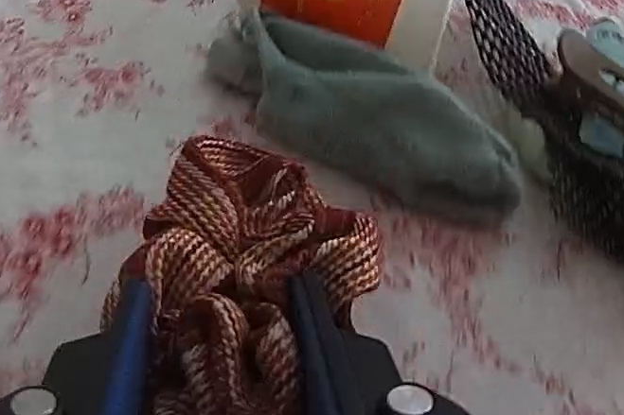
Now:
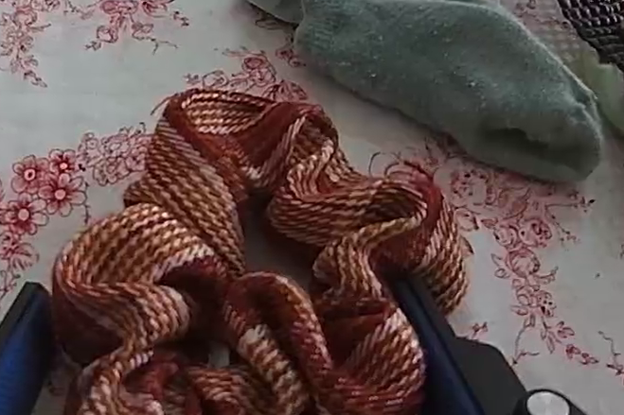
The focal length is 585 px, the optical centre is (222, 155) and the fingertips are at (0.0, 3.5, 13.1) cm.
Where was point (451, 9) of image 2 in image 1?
[390, 83]
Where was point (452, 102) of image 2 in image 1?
[391, 162]
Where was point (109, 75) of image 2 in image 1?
[97, 140]
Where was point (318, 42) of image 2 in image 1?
[277, 112]
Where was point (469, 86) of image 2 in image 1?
[406, 148]
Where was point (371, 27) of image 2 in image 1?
[322, 99]
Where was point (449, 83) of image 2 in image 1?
[389, 146]
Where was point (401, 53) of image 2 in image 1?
[348, 121]
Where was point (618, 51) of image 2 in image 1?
[539, 107]
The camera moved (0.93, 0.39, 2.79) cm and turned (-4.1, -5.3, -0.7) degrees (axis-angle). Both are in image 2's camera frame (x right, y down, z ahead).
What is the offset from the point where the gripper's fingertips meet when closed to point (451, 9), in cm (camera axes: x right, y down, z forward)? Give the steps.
Same point in image 1: (390, 83)
Lens distortion: too large to triangulate
Depth ≈ 14.0 cm
Right of the camera ≈ 5.9 cm
Down from the camera ≈ -3.8 cm
From the fingertips = (right, down, depth) - fingertips = (5.9, -3.8, 14.0) - (0.0, 3.5, 13.1) = (5.9, -7.3, 0.9) cm
If I closed now, would that point be between the fingertips? no
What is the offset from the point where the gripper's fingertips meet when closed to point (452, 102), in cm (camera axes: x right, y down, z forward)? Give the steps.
Same point in image 1: (391, 162)
Lens distortion: too large to triangulate
Depth ≈ 14.1 cm
Right of the camera ≈ 5.9 cm
Down from the camera ≈ -1.4 cm
From the fingertips = (right, down, depth) - fingertips = (5.9, -1.4, 14.1) - (0.0, 3.5, 13.1) = (5.9, -4.9, 1.0) cm
If I closed now, would that point be between the fingertips? no
